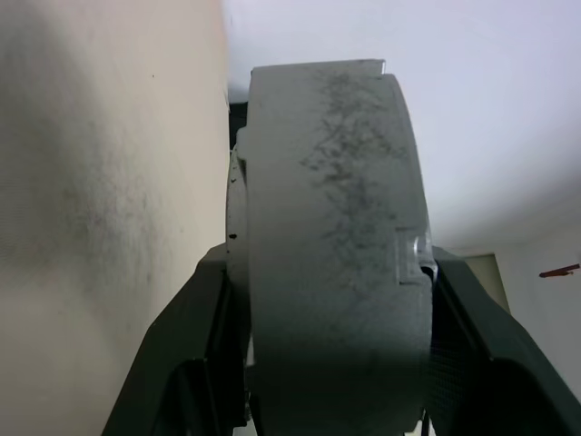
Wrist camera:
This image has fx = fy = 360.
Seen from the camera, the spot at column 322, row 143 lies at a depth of 7.0 cm.
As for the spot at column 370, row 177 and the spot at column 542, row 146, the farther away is the spot at column 542, row 146.
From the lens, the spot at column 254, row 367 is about 6.1 cm away.
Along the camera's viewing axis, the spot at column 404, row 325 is 6.1 cm out.
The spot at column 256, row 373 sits 6.2 cm from the camera.
